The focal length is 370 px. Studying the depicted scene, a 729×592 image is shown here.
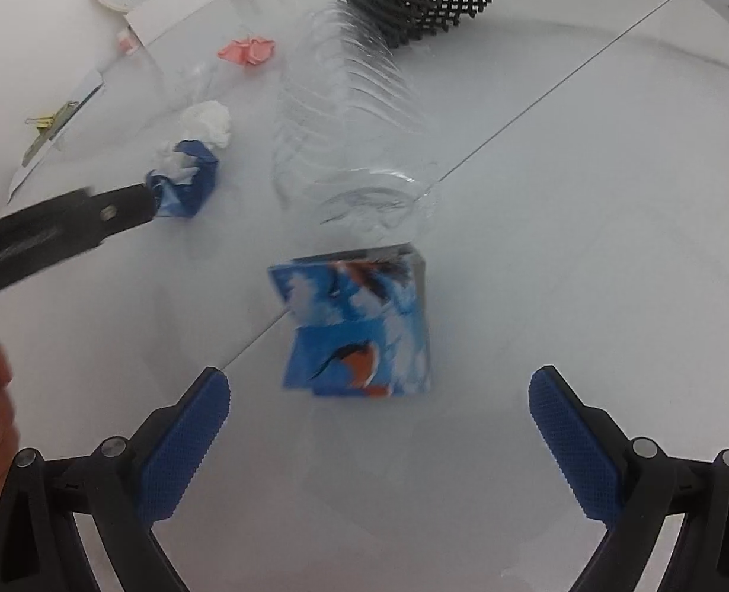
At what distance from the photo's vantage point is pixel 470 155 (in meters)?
0.176

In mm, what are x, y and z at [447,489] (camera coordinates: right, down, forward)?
(30, 73, 121)

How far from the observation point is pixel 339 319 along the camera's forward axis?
13.2cm

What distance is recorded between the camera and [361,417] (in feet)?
0.460

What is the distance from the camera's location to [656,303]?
0.122 meters

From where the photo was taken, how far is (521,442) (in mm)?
120

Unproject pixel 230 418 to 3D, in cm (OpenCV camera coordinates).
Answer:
(-6.2, 5.7, 15.3)

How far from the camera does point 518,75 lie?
19.4 centimetres

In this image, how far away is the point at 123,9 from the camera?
42.2cm

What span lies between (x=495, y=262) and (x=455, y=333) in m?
0.036

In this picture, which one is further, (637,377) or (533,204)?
(533,204)

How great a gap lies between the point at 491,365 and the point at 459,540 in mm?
71

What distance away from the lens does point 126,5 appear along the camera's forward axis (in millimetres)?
420

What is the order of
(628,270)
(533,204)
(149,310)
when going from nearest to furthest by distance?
(628,270) → (533,204) → (149,310)

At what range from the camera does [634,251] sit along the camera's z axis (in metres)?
0.133

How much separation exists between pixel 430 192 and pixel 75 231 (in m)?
0.154

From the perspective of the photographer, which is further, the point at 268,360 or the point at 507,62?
the point at 507,62

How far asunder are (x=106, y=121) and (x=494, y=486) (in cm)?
54.6

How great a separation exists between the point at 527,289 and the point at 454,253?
0.036 m

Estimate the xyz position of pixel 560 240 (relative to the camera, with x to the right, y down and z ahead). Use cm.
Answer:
(8.8, -2.4, 14.6)

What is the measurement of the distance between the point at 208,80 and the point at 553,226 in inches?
13.50

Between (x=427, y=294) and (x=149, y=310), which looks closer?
(x=427, y=294)

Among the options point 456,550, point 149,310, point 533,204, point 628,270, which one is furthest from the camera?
point 149,310
